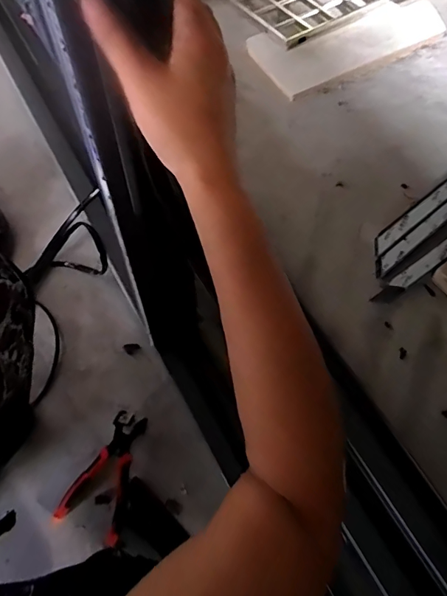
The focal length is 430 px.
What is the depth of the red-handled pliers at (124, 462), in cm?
62.1
